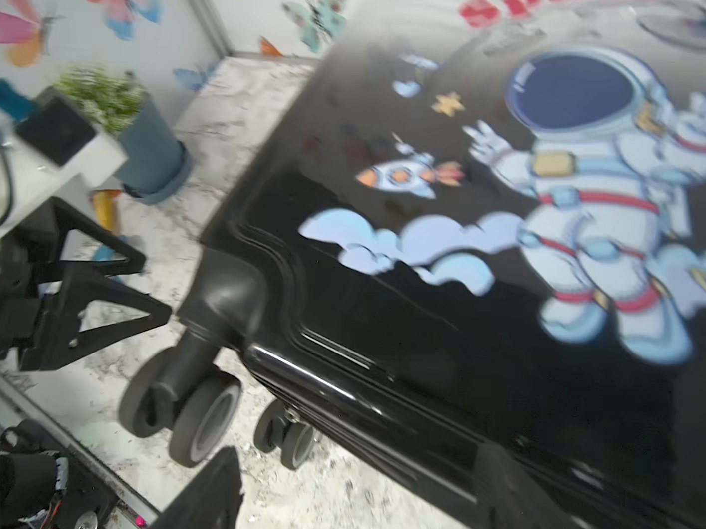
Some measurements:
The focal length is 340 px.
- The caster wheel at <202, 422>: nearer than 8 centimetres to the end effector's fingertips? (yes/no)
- no
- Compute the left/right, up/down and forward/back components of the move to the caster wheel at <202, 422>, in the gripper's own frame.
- 8.5 centimetres to the left; 6.7 centimetres down; 7.4 centimetres forward
